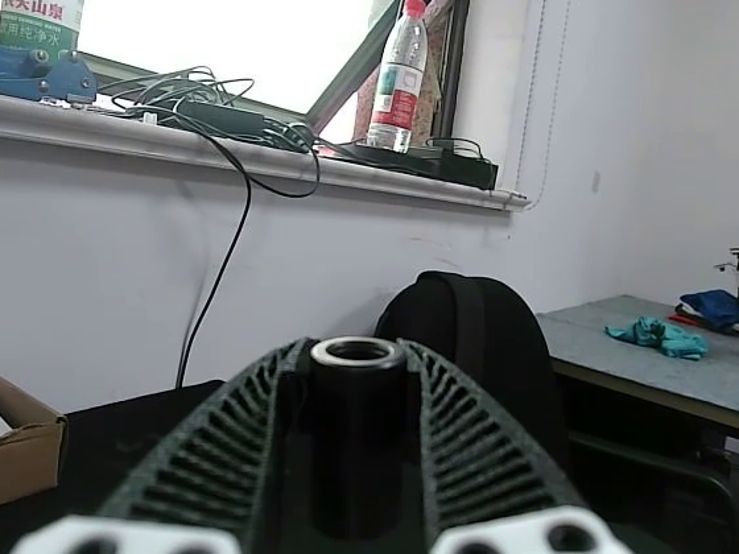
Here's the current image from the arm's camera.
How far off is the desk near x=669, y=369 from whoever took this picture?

around 1147 mm

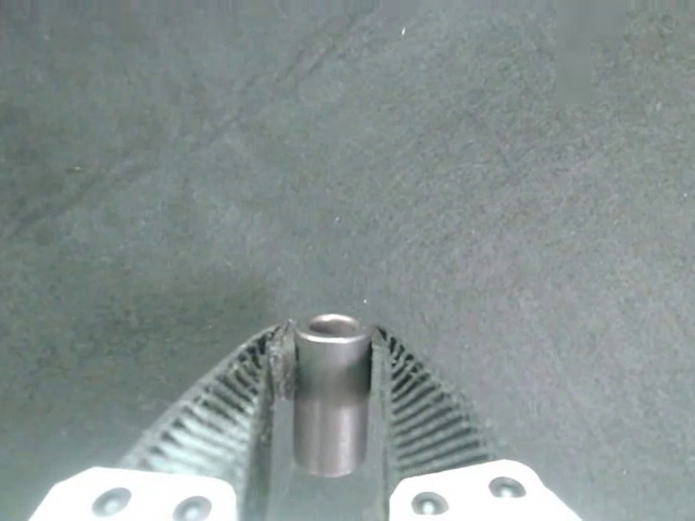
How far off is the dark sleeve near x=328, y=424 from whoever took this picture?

around 124 mm

